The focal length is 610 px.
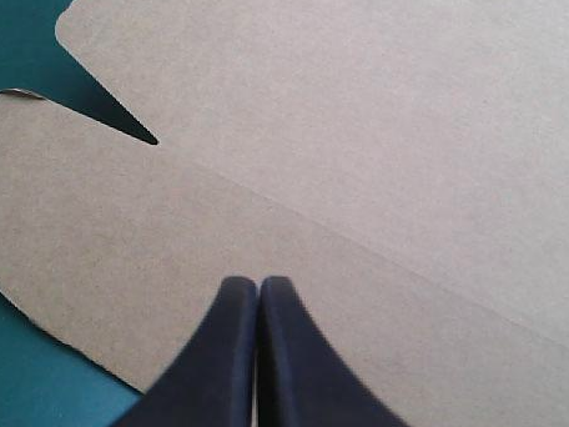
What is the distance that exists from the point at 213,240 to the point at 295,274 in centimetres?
4.2

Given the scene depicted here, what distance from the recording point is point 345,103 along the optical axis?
12.16 inches

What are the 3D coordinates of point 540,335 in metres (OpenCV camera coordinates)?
(0.103, 0.048, 0.262)

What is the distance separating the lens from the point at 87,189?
1.025 ft

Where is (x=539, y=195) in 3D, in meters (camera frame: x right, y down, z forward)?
(0.113, -0.009, 0.282)

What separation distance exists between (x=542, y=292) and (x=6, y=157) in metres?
0.264

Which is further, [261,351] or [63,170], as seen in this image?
[63,170]

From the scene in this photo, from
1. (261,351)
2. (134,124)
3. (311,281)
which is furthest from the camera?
(134,124)

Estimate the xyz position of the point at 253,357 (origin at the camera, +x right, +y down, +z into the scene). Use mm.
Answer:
(-5, 23, 101)

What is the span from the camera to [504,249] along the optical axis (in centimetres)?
27.6

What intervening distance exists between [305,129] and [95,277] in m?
0.123

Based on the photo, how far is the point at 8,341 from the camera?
269 mm

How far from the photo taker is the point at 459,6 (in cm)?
32.6

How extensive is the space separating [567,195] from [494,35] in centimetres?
9.1

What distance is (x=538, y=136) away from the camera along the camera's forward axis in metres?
0.293

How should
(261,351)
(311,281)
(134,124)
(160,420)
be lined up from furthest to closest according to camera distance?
1. (134,124)
2. (311,281)
3. (261,351)
4. (160,420)

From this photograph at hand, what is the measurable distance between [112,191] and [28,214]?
0.043 m

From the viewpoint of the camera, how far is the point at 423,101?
30.5cm

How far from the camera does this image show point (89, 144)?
0.321 m

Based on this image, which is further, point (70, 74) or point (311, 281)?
point (70, 74)

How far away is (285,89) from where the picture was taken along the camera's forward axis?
315 millimetres

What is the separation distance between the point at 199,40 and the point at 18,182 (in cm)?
12.2
